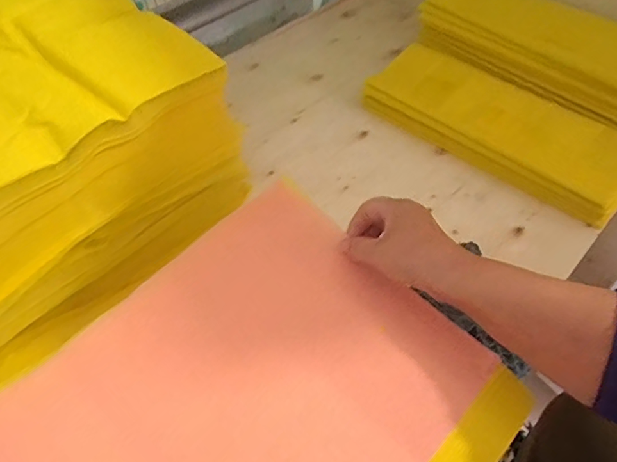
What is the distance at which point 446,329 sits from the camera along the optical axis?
0.383 m

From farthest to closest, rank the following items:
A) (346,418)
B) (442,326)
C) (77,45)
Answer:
(77,45) → (442,326) → (346,418)

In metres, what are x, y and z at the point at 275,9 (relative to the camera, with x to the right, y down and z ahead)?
(-0.065, -0.452, 0.957)

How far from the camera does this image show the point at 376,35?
829 millimetres

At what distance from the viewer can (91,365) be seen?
1.252 ft

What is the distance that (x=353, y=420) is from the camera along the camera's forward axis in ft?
1.141

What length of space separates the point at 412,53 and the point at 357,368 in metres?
0.494

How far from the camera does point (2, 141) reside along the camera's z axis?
0.385 metres

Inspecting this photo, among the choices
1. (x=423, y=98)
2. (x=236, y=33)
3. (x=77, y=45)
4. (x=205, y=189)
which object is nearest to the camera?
(x=77, y=45)

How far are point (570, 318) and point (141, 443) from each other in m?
0.312

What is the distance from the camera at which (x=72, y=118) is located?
39.8 centimetres

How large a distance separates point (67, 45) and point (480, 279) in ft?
1.386

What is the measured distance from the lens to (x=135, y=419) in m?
0.360

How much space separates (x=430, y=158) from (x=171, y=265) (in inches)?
14.72

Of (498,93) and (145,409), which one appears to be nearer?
(145,409)

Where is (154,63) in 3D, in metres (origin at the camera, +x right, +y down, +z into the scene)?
(-0.138, -0.152, 0.434)

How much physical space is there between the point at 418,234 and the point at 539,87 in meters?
0.393

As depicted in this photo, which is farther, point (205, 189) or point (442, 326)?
point (205, 189)

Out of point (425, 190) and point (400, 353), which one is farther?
point (425, 190)

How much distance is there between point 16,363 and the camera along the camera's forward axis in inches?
19.81

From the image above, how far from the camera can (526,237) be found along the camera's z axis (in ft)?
1.789

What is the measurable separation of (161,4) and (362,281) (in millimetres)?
532

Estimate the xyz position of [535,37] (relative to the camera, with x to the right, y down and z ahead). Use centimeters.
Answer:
(31.4, -26.8, 62.2)
